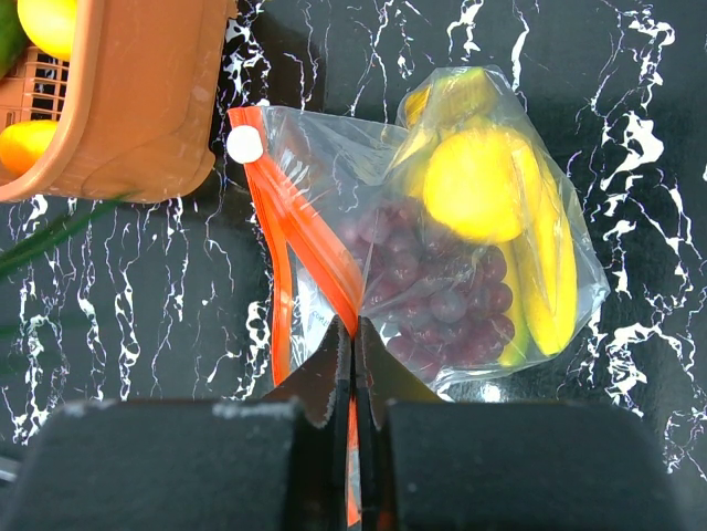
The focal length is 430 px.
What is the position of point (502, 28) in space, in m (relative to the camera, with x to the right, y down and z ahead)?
(0.114, -0.191, 0.339)

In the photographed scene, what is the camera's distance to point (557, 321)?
0.839 ft

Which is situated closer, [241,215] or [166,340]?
[241,215]

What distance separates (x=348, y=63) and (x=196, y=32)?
0.421ft

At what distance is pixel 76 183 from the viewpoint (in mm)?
302

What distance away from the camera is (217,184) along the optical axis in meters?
0.423

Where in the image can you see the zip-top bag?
(326, 143)

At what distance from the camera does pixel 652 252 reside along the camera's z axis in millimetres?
310

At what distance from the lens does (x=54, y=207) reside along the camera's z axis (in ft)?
1.609

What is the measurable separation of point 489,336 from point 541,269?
50 mm

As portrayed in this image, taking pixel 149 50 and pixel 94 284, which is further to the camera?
pixel 94 284

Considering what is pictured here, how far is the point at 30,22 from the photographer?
0.394 meters

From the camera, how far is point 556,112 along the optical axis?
32.8 cm

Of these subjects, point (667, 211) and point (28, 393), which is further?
point (28, 393)

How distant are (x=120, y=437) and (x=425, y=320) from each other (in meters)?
0.228

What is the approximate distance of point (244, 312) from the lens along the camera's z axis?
41.5 cm

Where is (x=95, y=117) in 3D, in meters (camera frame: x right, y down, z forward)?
(-0.168, -0.097, 0.273)

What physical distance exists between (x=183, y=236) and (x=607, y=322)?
386 mm
